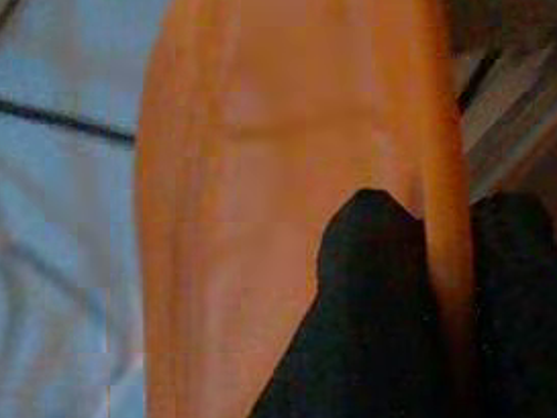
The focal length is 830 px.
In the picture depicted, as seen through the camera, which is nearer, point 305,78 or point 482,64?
point 305,78

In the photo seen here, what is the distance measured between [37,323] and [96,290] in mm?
40

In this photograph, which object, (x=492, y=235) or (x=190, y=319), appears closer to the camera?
(x=492, y=235)

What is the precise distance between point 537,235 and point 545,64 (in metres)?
0.272

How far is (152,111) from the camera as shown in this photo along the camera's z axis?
253 millimetres

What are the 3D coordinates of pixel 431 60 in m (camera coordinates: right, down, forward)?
(0.017, -0.016, 0.087)

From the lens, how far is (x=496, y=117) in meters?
0.348

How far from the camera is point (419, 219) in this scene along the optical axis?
0.274 feet

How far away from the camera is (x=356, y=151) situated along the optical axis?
0.137m

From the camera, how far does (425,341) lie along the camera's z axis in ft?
0.221

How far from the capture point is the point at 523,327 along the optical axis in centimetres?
6.8

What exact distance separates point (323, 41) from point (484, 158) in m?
0.202

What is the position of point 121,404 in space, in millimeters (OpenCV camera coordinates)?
(-91, 115, 497)

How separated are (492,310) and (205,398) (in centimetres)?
13.3

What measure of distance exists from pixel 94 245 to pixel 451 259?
0.396m

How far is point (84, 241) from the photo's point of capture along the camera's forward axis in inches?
17.86

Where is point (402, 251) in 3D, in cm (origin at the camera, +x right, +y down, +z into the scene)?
(1.2, 0.4, 7.8)

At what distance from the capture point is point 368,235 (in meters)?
0.080

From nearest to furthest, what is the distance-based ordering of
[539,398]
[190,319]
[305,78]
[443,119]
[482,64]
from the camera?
[539,398]
[443,119]
[305,78]
[190,319]
[482,64]

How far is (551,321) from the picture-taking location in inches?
2.68

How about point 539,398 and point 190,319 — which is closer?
point 539,398

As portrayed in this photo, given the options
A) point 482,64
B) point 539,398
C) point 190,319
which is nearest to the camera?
point 539,398

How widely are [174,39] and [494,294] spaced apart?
180 mm
